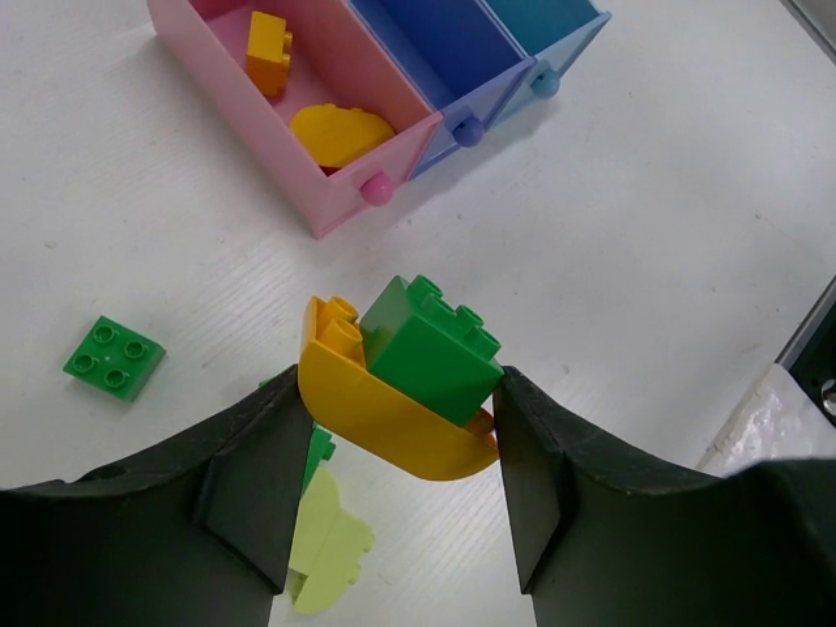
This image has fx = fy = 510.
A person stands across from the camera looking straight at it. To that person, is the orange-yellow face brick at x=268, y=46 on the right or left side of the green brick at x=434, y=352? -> right
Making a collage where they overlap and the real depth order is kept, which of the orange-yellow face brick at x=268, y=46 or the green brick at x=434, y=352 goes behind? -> the orange-yellow face brick
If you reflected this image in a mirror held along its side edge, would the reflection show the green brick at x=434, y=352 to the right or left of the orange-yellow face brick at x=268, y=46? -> left
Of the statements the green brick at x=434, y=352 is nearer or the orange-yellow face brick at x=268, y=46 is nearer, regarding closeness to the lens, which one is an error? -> the orange-yellow face brick is nearer
